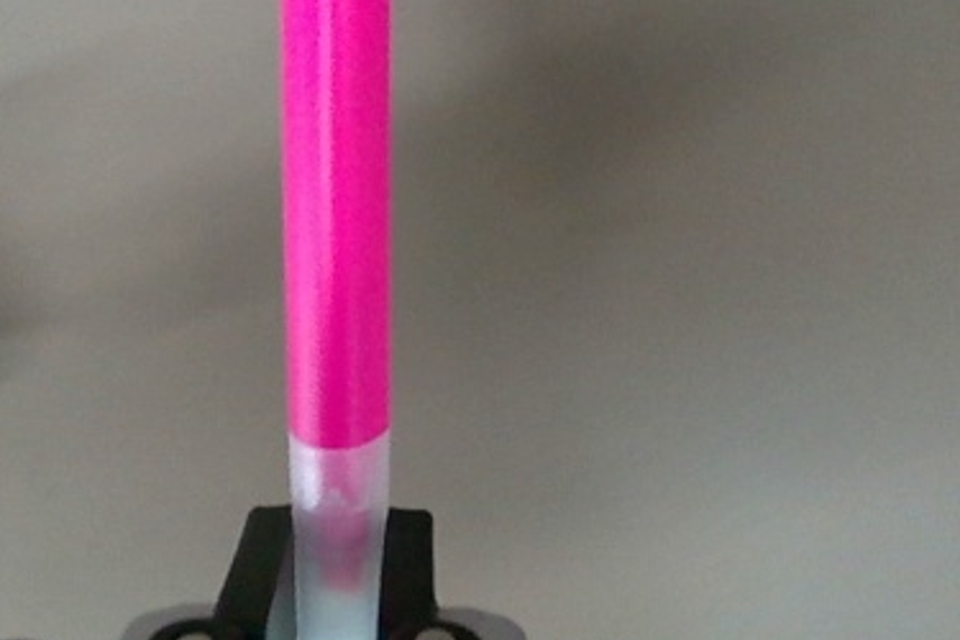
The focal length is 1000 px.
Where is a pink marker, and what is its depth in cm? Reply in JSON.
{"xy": [336, 157], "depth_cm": 13.3}
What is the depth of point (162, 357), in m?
0.32
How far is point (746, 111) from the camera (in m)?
0.27
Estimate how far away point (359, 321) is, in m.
0.14
